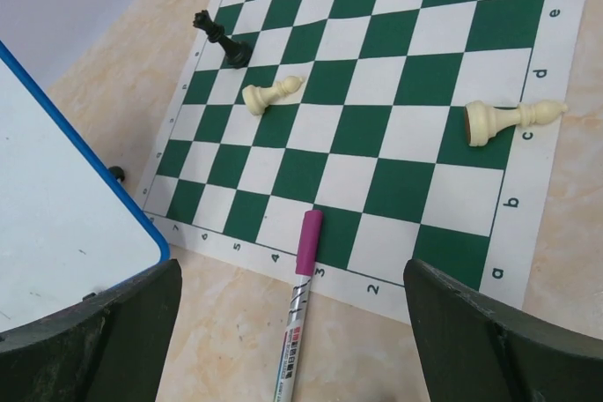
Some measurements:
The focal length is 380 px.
Left or right in the image: which way should the whiteboard at column 45, row 235 be moved to line up with the gripper?
(A) left
(B) right
Answer:
B
Considering the location of the whiteboard at column 45, row 235, what displacement along the camera's left/right, up/down and forward/back would the marker at column 314, row 215 need to reach it?
(A) left 213 millimeters, down 16 millimeters, forward 54 millimeters
(B) right 213 millimeters, down 16 millimeters, forward 54 millimeters
Answer:
A
